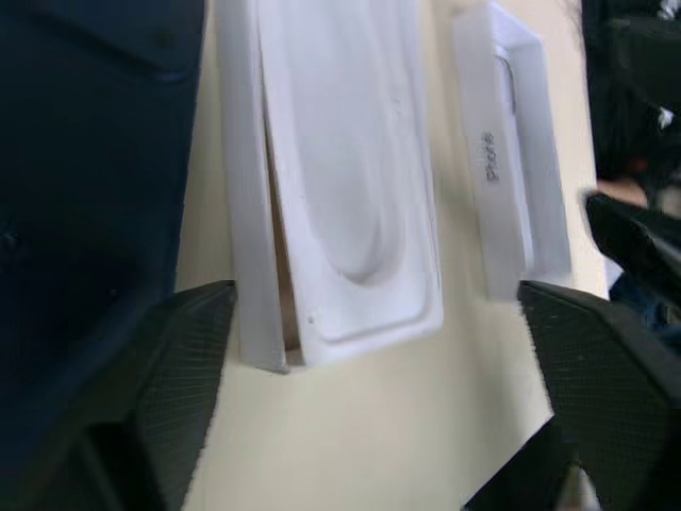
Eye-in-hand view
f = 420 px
From the camera, how far is the surface at [396, 297]? No need to be exact.
approx. 6 inches
Depth estimate for the surface at [642, 324], please. No need to be exact.
approx. 3 inches
I'm trying to figure out if the surface at [633, 248] or the surface at [211, 105] is closer to the camera. Which?
the surface at [211, 105]
please estimate depth for the surface at [486, 139]
No need to be exact.
approx. 10 inches
What's the distance from my viewpoint to the surface at [571, 422]? No need to be exact.
approx. 3 inches
how far between the surface at [571, 422] and the surface at [173, 391]
No need to be exact.
approx. 3 inches
6 inches — is the surface at [173, 391] closer than that to the camera? (yes/no)
yes
What's the 3D distance the surface at [486, 139] to the surface at [211, 105]? No need to be exact.
approx. 7 inches
